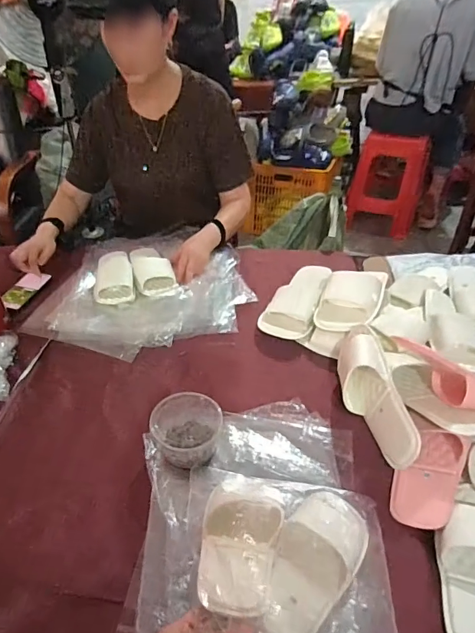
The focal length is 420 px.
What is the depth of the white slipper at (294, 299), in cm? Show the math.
Edge pixels: (309, 265), (283, 339)
True span parallel to the image plane ≈ 17.8 cm
Span in pixels = √((309 − 283)² + (339 − 265)²) = 78 px
Depth = focal length × true span / span in pixels = 420 × 17.8 / 78 = 95.8 cm
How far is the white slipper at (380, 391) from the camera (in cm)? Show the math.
Edge pixels: (346, 334), (404, 469)
True span parallel to the image plane ≈ 25.2 cm
Span in pixels = √((404 − 346)² + (469 − 334)²) = 147 px
Depth = focal length × true span / span in pixels = 420 × 25.2 / 147 = 72.0 cm
